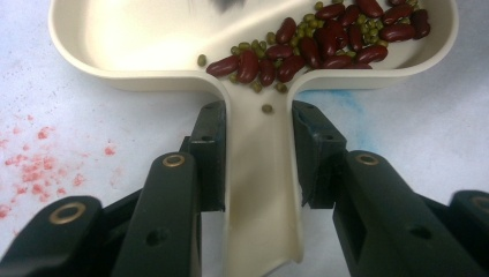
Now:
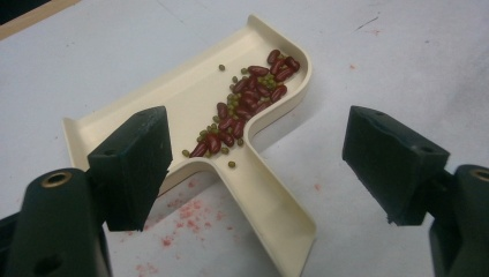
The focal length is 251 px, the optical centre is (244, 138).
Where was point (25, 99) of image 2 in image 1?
out of view
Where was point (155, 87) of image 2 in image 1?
out of view
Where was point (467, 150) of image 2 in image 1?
[397, 115]
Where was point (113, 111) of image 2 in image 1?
out of view
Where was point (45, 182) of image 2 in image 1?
on the gripper
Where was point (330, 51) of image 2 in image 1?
out of view
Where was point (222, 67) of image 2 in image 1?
out of view
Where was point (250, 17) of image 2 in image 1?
out of view
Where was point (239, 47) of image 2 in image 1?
out of view
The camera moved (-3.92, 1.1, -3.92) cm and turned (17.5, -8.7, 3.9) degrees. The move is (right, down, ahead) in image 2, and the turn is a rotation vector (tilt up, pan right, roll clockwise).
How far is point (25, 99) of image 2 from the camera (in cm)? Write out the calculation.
Match in image 1: out of view, so can't triangulate
Depth by eye ~ 23.3 cm
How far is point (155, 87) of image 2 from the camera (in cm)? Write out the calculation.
Match in image 1: out of view, so can't triangulate
Depth by eye ~ 21.1 cm
